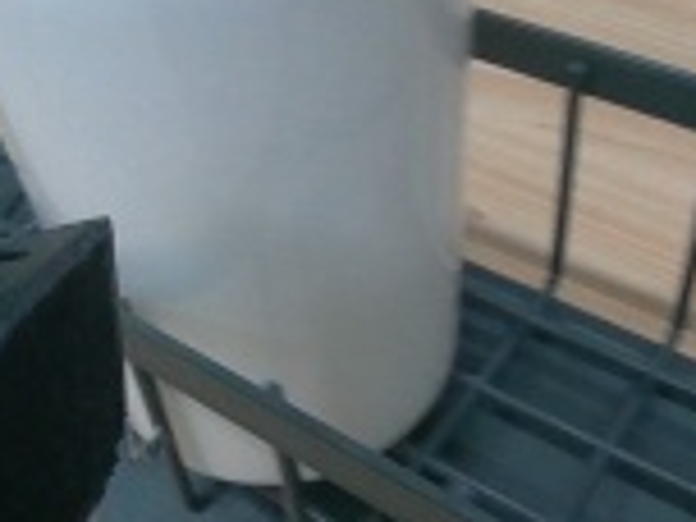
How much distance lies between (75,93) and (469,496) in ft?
0.324

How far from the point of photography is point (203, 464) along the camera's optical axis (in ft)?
0.581

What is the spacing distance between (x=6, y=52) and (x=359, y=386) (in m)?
0.073

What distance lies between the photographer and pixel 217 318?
0.142m

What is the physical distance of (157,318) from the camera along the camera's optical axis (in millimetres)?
145

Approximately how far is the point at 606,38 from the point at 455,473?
0.223m

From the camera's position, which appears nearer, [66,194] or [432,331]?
[66,194]

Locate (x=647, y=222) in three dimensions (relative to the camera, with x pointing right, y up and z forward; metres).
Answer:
(0.087, 0.011, 0.284)

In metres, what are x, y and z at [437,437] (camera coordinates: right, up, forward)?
(0.017, -0.032, 0.184)

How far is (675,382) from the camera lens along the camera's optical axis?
7.46 inches

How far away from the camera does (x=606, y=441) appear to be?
182mm

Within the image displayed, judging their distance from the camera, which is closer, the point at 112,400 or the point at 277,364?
the point at 112,400

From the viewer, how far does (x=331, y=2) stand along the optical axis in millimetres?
112

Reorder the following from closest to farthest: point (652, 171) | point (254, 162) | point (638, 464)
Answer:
point (254, 162)
point (638, 464)
point (652, 171)

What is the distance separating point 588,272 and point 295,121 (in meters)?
0.168

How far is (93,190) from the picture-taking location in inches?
5.13

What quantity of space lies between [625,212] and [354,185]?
0.174 meters

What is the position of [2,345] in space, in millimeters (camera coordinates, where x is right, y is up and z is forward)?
(-25, -6, 74)

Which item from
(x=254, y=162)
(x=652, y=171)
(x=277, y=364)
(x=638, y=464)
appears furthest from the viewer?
(x=652, y=171)

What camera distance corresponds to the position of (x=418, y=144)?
136 millimetres

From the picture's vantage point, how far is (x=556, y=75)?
174 mm

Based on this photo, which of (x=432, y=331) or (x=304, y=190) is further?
(x=432, y=331)

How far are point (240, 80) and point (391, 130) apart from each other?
2.4 centimetres
